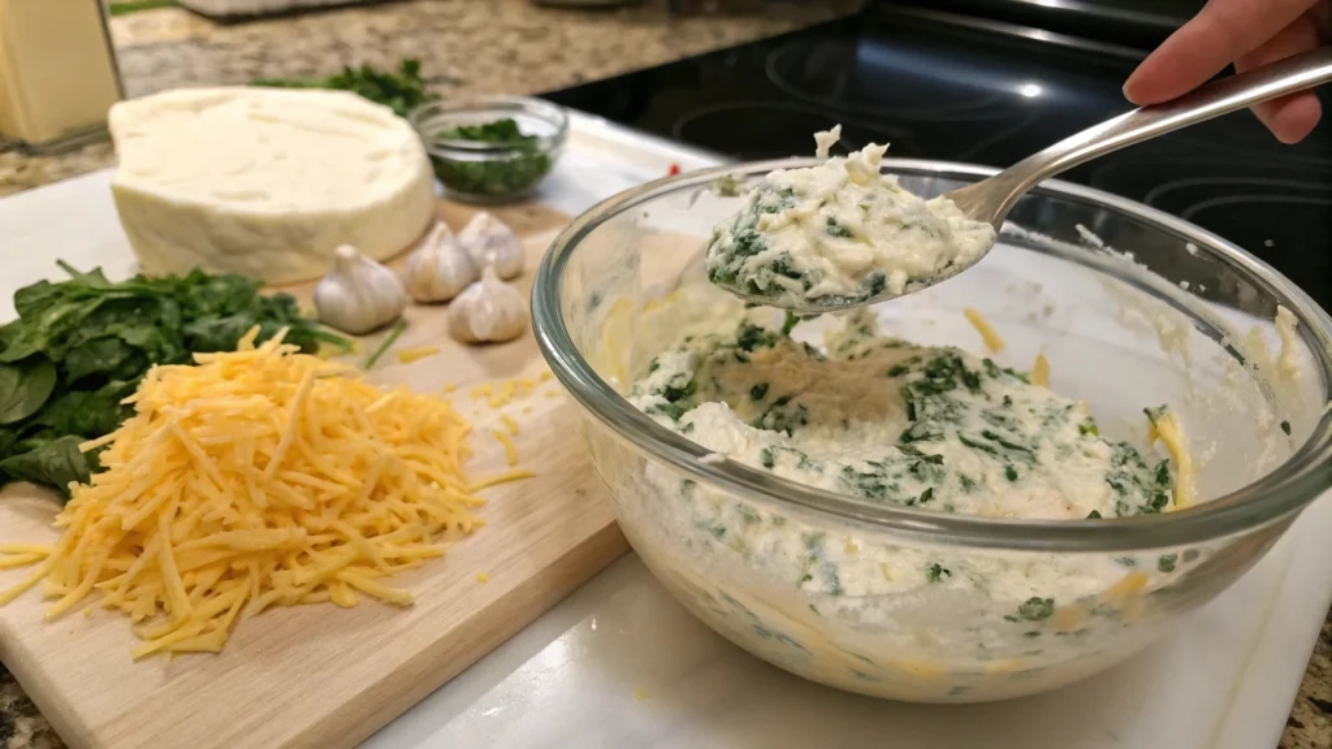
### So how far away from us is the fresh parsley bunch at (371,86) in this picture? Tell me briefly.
The camera is 31 inches from the fresh parsley bunch at (371,86).

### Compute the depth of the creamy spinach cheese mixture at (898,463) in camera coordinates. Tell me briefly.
17 inches.

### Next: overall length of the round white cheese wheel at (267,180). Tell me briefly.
About 6 inches, I think.

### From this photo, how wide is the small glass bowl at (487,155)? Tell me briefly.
The small glass bowl at (487,155): about 3 inches.

